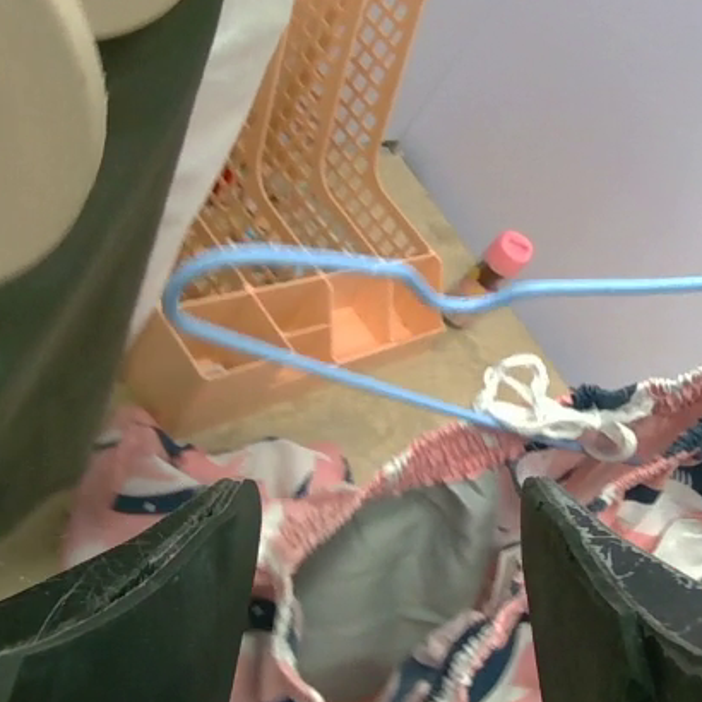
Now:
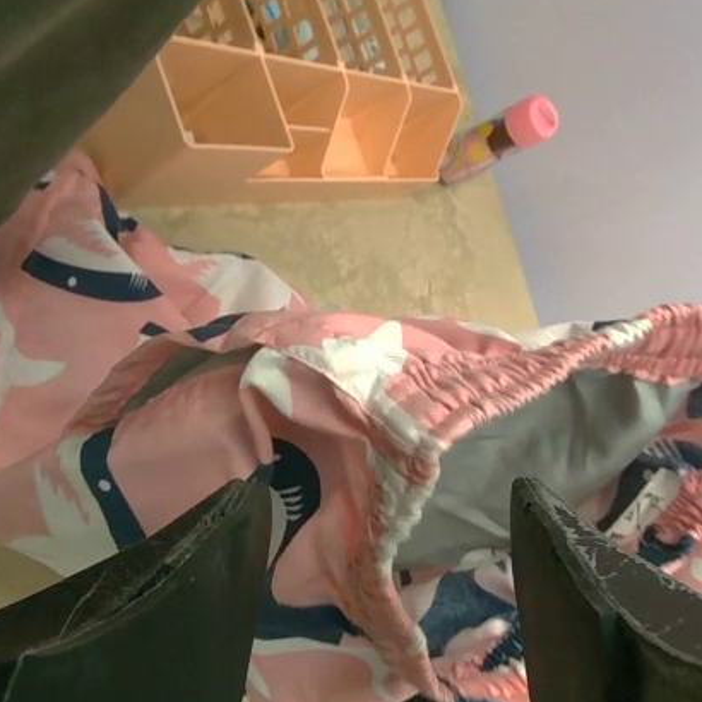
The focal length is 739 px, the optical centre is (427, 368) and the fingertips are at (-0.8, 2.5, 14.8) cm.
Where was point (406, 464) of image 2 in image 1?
[276, 586]
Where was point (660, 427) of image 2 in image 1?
[489, 509]
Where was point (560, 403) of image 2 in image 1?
[431, 514]
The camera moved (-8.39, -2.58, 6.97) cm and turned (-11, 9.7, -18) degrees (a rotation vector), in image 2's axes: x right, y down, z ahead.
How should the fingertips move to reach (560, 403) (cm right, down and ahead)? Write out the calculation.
Same point in image 1: (431, 514)
Lens distortion: small
With the camera's turn undone = (431, 514) rotated by (11, -9.7, 18) degrees = (284, 348)
Disparity in x = 284 - 560 = -276 px
Pixels from centre = 284 - 427 = -143 px
Depth = (focal length * move right - pixels from centre * move ahead) / disparity = (739 * (-8.39) - (-143) * 6.97) / (-276) = (-6200.21 - (-996.71)) / (-276) = -5203.5 / (-276) = 18.9 cm
Right of the camera = (x - centre x) * depth / focal length = (560 - 427) * 18.9 / 739 = 3.4 cm
Down from the camera = (y - centre y) * depth / focal length = (403 - 368) * 18.9 / 739 = 0.9 cm
From the fingertips = (right, down, depth) - fingertips = (3.4, 0.9, 18.9) - (-0.8, 2.5, 14.8) = (4.2, -1.6, 4.1) cm
Between the fingers? no
